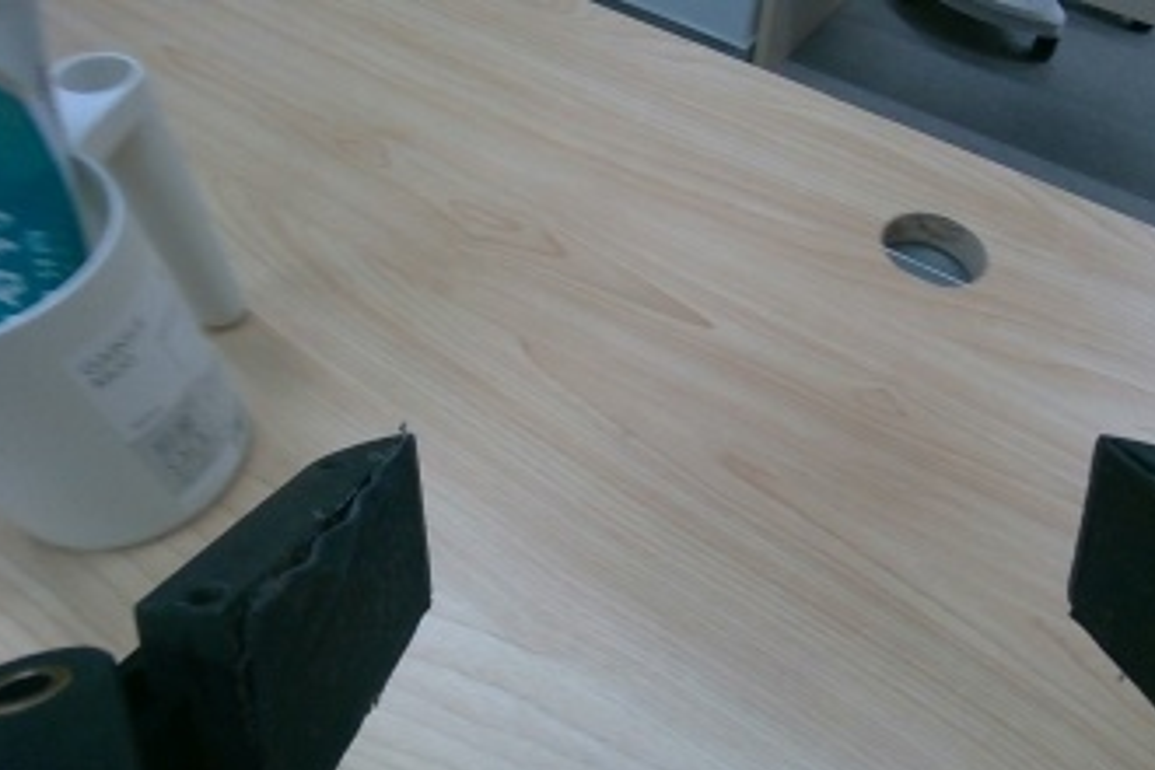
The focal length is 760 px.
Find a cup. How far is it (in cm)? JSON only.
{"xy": [96, 418], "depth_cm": 20.1}
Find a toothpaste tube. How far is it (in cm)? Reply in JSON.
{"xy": [12, 229], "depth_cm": 17.4}
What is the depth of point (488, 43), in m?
0.41
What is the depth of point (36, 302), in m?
0.18
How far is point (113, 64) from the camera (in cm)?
22.2
